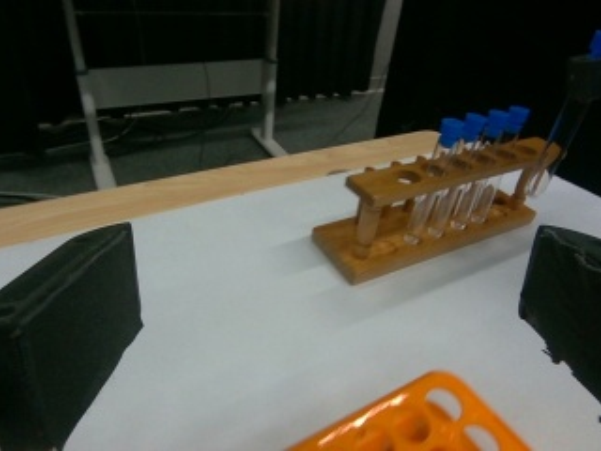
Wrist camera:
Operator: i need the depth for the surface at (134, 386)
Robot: approx. 24.8 cm
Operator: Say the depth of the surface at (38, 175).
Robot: approx. 159.0 cm
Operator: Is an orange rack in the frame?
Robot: yes
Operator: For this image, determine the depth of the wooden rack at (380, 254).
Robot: approx. 35.4 cm
